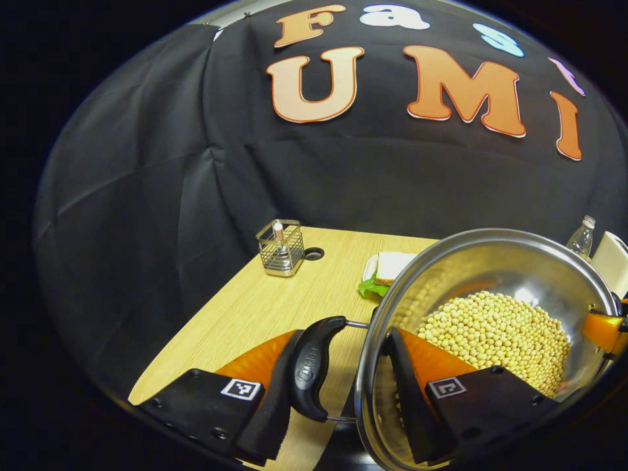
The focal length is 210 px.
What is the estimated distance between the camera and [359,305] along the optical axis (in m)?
0.40

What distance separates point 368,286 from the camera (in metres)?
0.40

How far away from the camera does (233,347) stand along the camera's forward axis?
12.59 inches

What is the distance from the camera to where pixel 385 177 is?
0.56 meters

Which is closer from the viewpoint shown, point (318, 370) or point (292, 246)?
point (318, 370)

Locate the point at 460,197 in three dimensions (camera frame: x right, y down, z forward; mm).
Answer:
(424, -131, 495)

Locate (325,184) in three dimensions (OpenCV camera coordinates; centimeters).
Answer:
(3.4, -18.5, 65.3)

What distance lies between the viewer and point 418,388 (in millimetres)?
56

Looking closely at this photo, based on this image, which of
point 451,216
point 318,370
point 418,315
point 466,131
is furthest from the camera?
point 451,216

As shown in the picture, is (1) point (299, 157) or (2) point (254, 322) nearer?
(2) point (254, 322)

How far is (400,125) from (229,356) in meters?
0.70

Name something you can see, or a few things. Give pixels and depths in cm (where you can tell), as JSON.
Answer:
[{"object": "black handle", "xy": [312, 366], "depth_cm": 9.3}, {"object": "wire basket", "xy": [280, 247]}, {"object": "sandwich", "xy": [389, 267]}]

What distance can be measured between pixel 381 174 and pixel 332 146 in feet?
0.57

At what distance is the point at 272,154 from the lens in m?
0.64

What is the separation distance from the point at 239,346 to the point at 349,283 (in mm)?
292

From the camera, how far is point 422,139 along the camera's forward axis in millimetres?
445

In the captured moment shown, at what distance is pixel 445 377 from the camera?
5.9cm

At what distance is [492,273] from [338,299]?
0.32m
